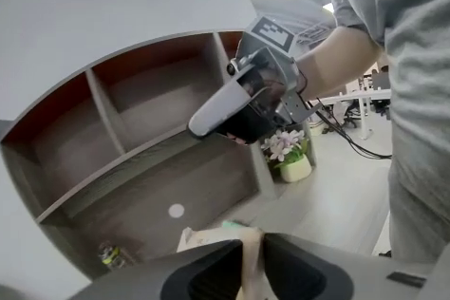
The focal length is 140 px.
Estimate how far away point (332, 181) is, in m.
0.444
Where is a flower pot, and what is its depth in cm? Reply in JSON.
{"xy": [291, 172], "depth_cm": 52.7}
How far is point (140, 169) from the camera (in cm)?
35.1
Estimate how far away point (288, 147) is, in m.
0.489
